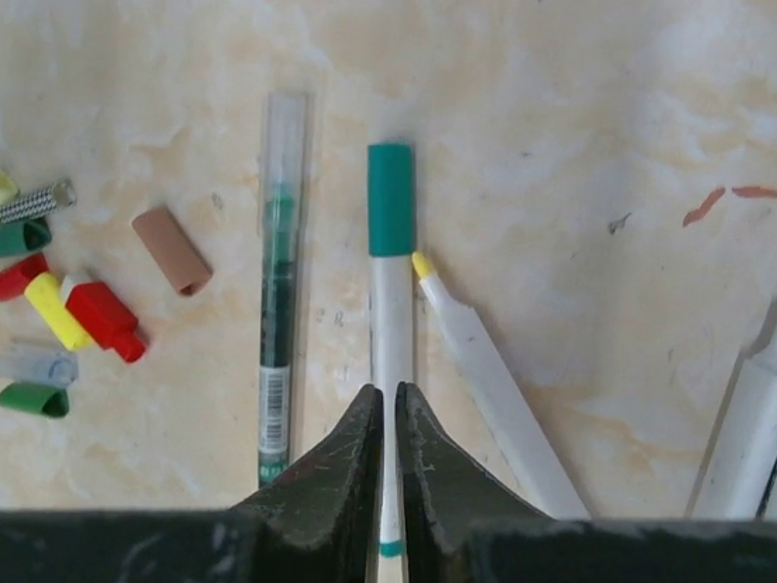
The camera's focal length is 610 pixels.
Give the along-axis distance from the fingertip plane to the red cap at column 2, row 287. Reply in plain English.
Counting only the direction the gripper points, the red cap at column 2, row 287 is ahead of the jaw tips by 8.4 centimetres.
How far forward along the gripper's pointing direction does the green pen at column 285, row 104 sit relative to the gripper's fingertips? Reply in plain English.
Counting only the direction the gripper points, the green pen at column 285, row 104 is ahead of the jaw tips by 8.2 centimetres.
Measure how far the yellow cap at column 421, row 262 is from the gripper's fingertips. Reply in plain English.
Distance from the claw tips to the yellow cap at column 421, row 262 is estimated at 4.1 centimetres.
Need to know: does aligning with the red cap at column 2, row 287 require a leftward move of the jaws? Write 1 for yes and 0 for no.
1
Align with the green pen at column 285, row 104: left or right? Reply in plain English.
In this image, the green pen at column 285, row 104 sits on the gripper's left.
